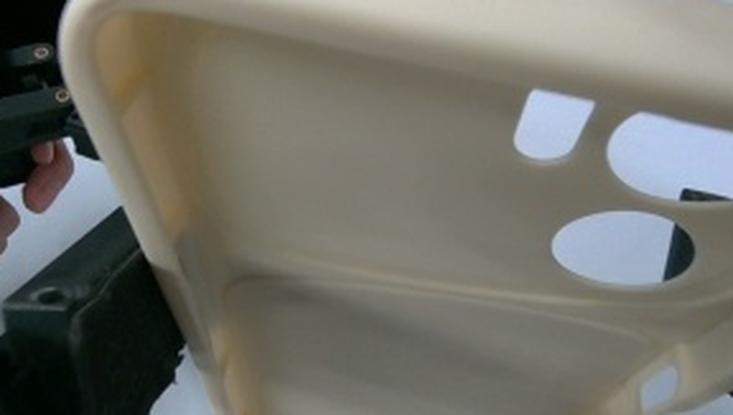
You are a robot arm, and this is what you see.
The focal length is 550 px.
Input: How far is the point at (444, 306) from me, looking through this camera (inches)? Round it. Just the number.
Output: 3
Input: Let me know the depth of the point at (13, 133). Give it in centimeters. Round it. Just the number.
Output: 20
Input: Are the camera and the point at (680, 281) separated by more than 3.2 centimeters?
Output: yes
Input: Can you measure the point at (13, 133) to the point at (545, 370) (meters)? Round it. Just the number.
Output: 0.20
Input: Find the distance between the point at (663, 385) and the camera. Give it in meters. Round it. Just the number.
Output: 0.09
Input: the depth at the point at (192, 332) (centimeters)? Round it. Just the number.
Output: 8
